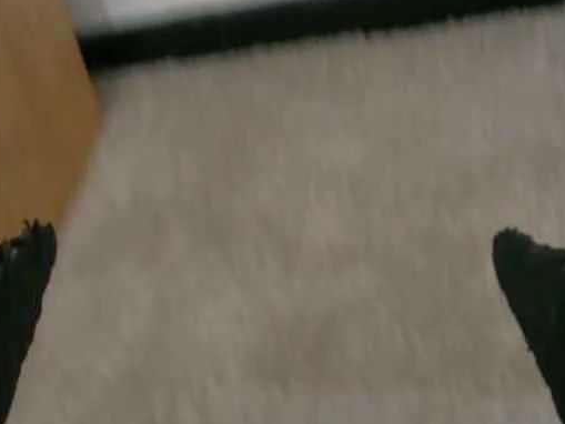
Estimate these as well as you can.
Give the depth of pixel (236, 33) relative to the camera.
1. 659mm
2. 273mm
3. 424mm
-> 1.
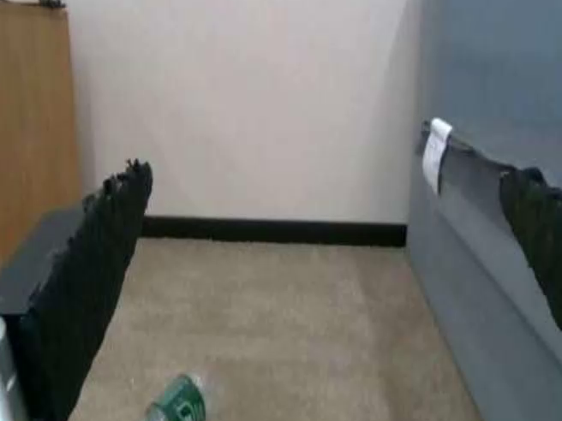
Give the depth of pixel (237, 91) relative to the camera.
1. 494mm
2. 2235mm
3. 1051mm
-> 3.
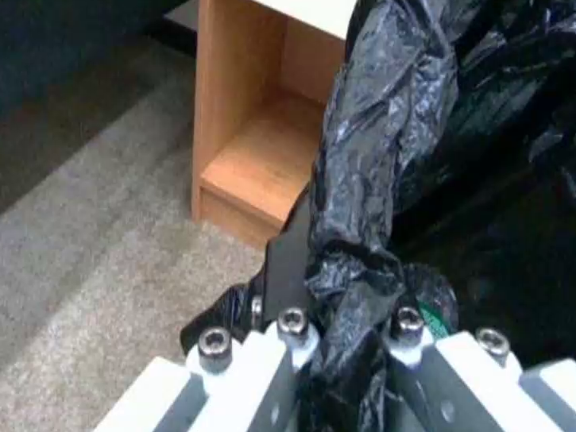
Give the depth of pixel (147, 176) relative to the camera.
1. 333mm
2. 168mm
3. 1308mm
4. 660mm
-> 4.
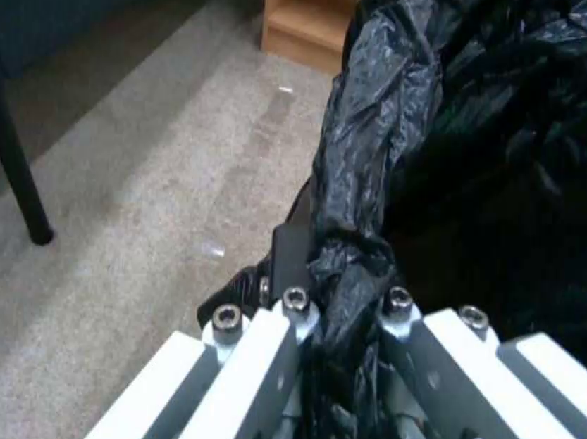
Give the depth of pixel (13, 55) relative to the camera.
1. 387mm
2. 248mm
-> 1.
